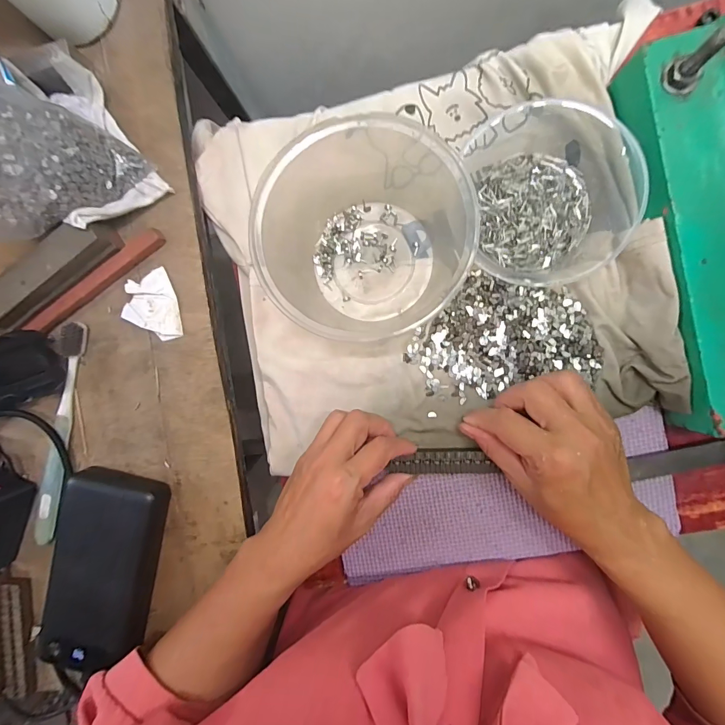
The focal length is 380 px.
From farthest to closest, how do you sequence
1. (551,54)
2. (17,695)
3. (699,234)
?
(17,695), (551,54), (699,234)

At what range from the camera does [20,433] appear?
326mm

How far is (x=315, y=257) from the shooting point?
0.319 m

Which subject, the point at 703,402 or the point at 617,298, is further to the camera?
the point at 617,298

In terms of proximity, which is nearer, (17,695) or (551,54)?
(551,54)

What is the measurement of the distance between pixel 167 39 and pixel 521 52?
10.70 inches

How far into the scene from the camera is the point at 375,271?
31.7 cm

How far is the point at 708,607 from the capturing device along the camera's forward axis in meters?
0.243

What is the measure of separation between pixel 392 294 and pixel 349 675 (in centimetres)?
25.4

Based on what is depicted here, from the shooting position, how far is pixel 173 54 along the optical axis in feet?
0.963

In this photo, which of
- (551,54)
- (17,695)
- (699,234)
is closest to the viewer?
(699,234)

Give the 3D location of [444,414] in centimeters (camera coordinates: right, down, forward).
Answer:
(6.6, 4.2, 30.8)

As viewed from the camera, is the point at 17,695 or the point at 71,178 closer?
the point at 71,178

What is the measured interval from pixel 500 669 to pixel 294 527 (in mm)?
148

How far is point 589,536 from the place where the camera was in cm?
24.9

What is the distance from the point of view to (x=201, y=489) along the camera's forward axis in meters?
0.307

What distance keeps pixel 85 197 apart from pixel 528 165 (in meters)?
0.322

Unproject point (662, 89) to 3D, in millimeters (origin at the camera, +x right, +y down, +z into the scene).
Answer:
(190, -173, 241)

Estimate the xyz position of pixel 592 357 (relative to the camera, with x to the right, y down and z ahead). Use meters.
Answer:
(0.172, -0.004, 0.284)

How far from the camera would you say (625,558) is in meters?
0.246

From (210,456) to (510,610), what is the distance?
0.249 metres

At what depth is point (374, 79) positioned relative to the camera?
49.6 centimetres

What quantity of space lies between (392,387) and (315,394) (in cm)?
6.4
